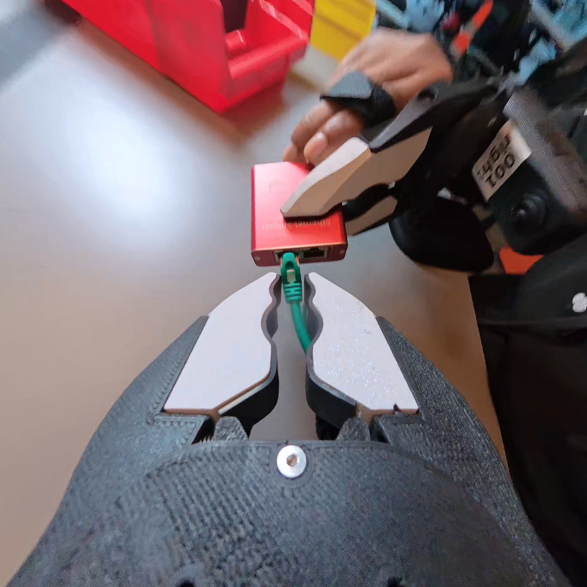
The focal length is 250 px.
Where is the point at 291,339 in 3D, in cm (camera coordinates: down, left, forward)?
(4.3, 0.2, 23.0)

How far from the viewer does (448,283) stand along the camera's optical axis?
13.26 inches

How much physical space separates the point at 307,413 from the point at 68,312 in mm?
198

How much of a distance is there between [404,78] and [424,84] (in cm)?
1.2

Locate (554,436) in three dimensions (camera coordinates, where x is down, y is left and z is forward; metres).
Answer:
(0.135, -0.247, 0.234)

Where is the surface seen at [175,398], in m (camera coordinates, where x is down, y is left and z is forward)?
(0.028, 0.032, 0.065)

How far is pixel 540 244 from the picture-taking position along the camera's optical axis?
14.7cm

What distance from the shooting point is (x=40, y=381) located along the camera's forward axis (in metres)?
0.160

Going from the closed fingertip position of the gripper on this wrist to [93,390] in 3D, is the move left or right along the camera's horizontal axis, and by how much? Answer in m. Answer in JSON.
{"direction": "left", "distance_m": 0.136}

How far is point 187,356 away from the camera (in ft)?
0.255

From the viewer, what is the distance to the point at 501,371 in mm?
283

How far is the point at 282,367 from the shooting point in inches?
8.53

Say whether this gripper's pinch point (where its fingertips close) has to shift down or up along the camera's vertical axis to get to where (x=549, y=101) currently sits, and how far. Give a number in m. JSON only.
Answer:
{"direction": "up", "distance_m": 1.125}

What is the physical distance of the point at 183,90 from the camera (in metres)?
0.311

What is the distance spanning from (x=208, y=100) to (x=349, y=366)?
36.8 centimetres

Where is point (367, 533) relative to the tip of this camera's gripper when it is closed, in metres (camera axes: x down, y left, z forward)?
(0.049, -0.013, -0.103)

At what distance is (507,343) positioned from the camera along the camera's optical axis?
0.949 feet

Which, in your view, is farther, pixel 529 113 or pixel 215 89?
pixel 215 89

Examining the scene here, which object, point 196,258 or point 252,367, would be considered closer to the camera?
point 252,367

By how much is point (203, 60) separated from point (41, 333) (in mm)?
304

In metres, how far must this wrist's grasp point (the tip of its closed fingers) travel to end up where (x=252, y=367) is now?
0.077

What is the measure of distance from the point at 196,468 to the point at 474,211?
19.83 inches

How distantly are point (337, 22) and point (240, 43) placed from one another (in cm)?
23.3

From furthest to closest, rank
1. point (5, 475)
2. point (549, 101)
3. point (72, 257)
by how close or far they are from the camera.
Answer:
point (549, 101) → point (72, 257) → point (5, 475)

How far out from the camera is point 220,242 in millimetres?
245

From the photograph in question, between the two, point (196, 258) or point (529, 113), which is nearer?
point (529, 113)

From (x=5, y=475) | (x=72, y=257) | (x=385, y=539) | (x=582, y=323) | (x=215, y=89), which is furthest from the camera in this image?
(x=215, y=89)
